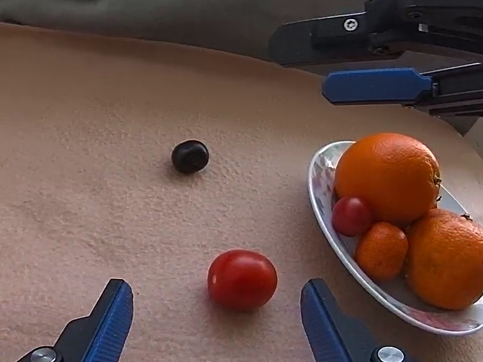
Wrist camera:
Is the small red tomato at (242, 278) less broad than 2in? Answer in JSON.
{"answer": true}

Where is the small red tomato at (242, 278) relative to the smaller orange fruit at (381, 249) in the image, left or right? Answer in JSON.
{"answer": "left"}

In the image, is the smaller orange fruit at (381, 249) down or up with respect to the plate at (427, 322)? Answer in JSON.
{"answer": "up"}

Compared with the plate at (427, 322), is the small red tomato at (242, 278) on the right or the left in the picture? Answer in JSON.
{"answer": "left"}

